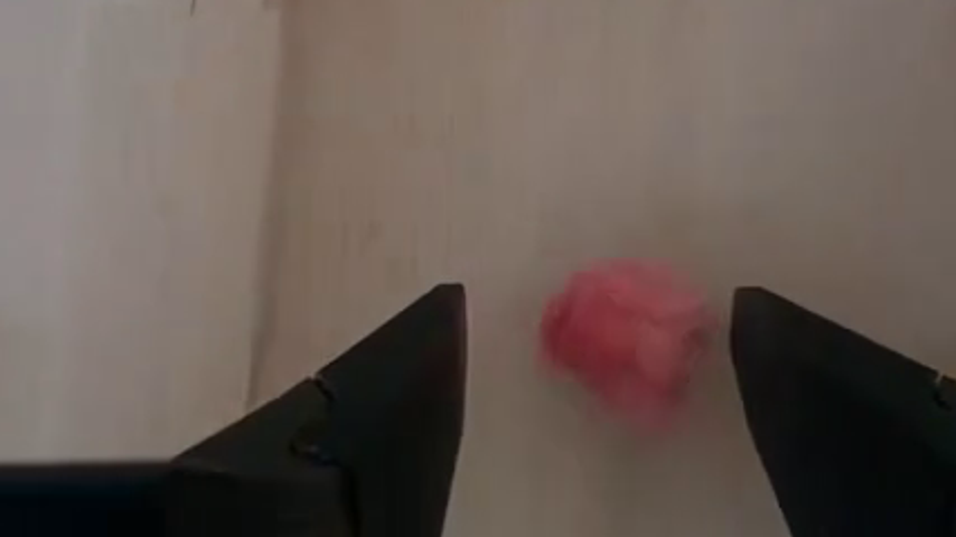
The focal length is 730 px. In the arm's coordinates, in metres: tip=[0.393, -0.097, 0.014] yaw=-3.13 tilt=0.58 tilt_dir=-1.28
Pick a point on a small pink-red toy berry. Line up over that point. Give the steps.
Small pink-red toy berry: at (623, 341)
Where the gripper would land: (608, 330)
Gap right in the picture ~ 0.003 m
Gap up in the picture ~ -0.001 m
Picture right, in the arm's axes = (cos(yaw), sin(yaw)) = (cos(-3.13), sin(-3.13)) = (-1.000, -0.012)
Picture up, in the arm's axes = (-sin(yaw), cos(yaw)) = (0.012, -1.000)
Move = gap right * picture right + gap up * picture up = 0.003 * (-1.000, -0.012) + (-0.001) * (0.012, -1.000) = (-0.003, 0.001) m
Target = tip + move = (0.393, -0.097) + (-0.003, 0.001) = (0.390, -0.096) m
Length of the move = sqrt((-0.003)**2 + 0.001**2) = 0.003 m
Lined up to begin with (within 0.02 m)? 0.003 < 0.02, so yes
